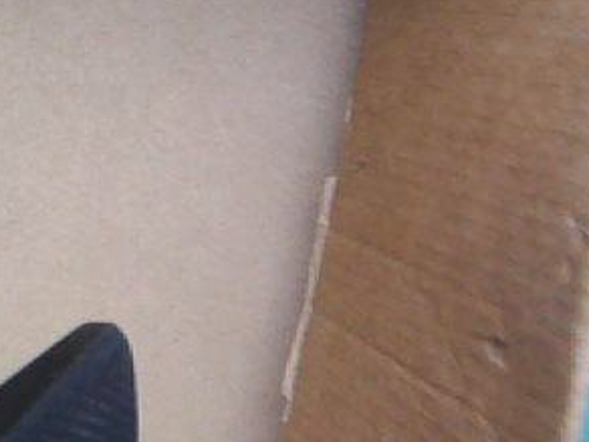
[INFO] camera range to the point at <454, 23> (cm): 21.6
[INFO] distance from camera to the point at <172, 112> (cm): 28.1
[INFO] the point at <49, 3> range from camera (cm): 28.3
